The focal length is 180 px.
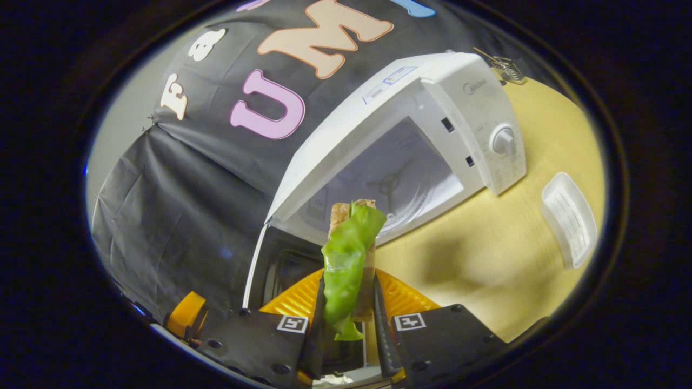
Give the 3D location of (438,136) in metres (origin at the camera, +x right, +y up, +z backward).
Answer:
(0.112, 0.088, -0.178)

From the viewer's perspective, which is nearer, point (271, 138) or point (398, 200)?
point (398, 200)

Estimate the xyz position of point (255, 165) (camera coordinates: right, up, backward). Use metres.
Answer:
(-0.439, 0.194, -0.749)

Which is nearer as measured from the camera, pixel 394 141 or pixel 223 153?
pixel 394 141

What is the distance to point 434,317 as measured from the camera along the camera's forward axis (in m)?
0.057

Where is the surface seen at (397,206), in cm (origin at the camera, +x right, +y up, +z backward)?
(10.7, -1.5, -34.9)

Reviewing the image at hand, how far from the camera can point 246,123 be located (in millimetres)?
562

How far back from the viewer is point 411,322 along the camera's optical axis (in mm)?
58

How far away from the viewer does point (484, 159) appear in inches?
6.48

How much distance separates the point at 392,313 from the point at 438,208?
260mm

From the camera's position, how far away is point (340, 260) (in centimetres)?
10.9

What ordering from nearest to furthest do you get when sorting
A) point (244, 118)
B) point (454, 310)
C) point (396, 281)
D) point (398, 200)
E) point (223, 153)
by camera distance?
point (454, 310)
point (396, 281)
point (398, 200)
point (244, 118)
point (223, 153)

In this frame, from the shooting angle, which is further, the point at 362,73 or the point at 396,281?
the point at 362,73

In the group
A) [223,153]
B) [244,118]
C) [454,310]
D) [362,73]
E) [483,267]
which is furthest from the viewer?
[223,153]

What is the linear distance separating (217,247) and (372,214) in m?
0.945

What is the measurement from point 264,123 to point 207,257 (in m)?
0.826

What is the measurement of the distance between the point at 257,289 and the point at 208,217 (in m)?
0.678

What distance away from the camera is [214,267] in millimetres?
690

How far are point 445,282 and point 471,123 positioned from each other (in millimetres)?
273

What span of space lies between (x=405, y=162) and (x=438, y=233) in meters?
0.194

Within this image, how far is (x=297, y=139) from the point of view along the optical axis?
64.0 centimetres

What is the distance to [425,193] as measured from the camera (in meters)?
0.307

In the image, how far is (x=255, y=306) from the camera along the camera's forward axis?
7.47 inches
